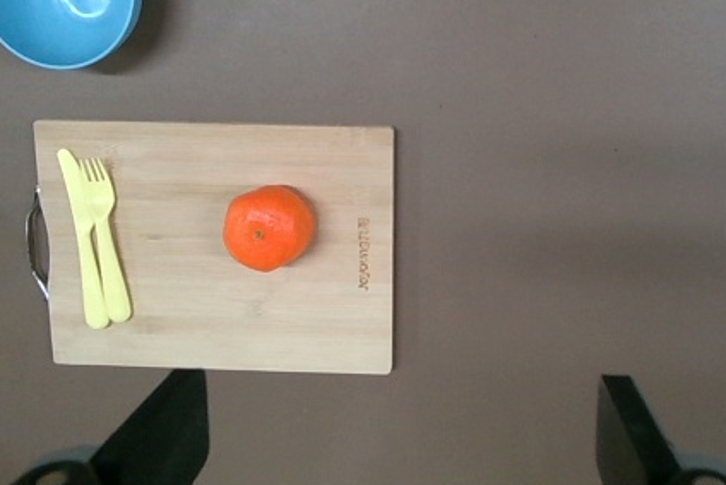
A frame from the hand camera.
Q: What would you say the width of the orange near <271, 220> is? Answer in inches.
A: 3.1 in.
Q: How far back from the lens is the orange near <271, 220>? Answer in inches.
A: 22.0 in.
